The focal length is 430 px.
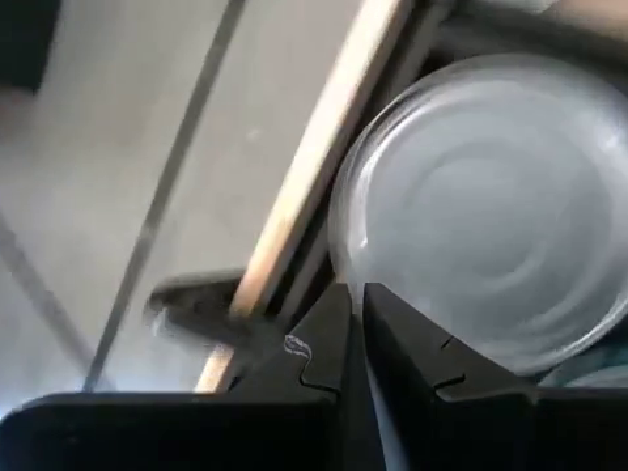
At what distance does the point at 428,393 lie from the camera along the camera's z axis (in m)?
0.06

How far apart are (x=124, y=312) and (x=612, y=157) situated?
1.93 m

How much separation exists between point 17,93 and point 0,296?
113.9cm

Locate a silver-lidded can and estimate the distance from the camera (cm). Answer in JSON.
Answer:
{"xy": [509, 208], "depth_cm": 10.8}

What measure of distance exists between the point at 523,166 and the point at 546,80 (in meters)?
0.02

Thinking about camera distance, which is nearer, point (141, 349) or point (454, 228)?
point (454, 228)

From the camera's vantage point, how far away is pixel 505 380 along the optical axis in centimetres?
6.1

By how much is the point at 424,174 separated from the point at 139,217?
173.3cm

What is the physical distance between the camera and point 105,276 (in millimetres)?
1836

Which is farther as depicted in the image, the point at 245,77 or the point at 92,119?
the point at 92,119

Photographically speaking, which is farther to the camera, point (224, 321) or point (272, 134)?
point (272, 134)

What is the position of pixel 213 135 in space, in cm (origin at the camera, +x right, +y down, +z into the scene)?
(-34.6, -34.7, 148.9)

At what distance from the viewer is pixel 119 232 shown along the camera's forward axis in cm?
176.6

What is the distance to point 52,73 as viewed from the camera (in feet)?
6.66

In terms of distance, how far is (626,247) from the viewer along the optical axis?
0.336 feet

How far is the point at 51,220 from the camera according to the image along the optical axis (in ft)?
6.85

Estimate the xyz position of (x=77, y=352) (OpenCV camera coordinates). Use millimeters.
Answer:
(-1089, 541, 1983)

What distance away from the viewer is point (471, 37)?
5.22 inches
